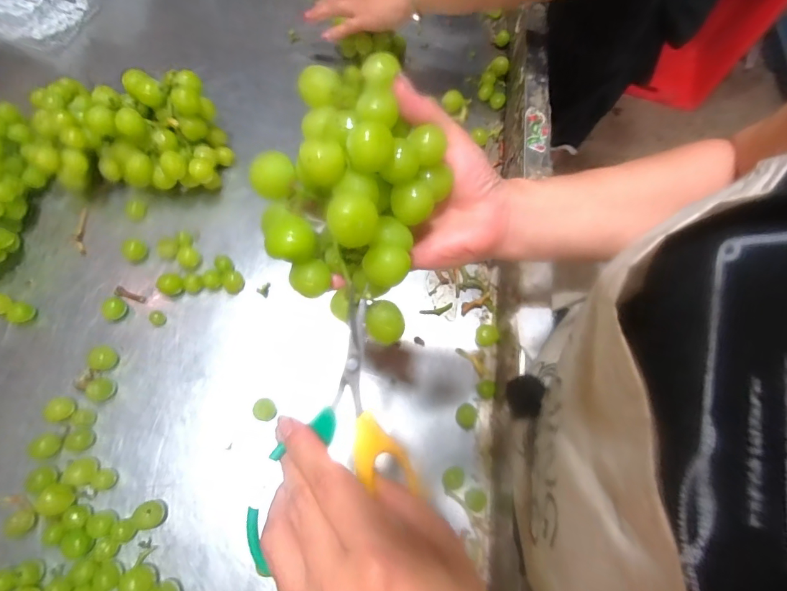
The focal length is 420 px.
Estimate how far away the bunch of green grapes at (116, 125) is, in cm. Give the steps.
Endpoints: (26, 154), (233, 151)
Physical span ≈ 26.0 cm
Span in the image = √((233 - 26)² + (154 - 151)²) = 207 px
Distance from the camera = focal length · physical span / span in the image = 420 · 26.0 / 207 = 52.8 cm
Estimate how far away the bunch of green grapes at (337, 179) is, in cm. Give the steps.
Endpoints: (375, 52), (375, 341)
Physical span ≈ 16.6 cm
Span in the image = 341 - 52 = 289 px
Distance from the camera = focal length · physical span / span in the image = 420 · 16.6 / 289 = 24.1 cm
